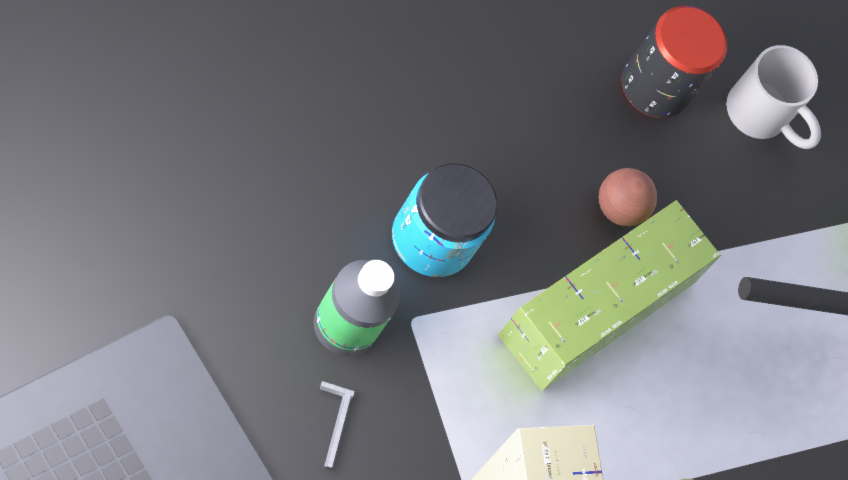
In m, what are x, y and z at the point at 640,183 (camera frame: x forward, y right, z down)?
(2.492, 0.209, -0.055)

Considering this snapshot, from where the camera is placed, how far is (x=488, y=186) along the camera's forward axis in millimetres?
2402

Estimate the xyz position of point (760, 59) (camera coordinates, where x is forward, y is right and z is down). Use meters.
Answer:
(2.557, 0.333, -0.179)

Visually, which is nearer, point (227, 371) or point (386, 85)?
point (227, 371)

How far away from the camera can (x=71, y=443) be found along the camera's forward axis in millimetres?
2290

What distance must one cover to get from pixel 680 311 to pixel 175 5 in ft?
1.882

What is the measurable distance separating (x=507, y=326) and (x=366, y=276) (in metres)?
0.187

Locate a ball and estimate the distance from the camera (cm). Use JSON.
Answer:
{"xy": [627, 197], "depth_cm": 248.7}

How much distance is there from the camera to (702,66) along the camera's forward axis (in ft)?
8.196

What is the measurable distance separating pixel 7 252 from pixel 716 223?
0.702m

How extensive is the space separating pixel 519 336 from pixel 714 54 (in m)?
0.344

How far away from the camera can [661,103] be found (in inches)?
100.75

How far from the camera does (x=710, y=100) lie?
2617 mm

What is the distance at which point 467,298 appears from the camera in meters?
2.460

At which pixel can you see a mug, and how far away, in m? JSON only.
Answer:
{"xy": [775, 96], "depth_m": 2.634}

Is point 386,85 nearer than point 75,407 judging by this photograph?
No

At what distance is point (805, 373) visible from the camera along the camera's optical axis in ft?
8.278

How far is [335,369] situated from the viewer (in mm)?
2397
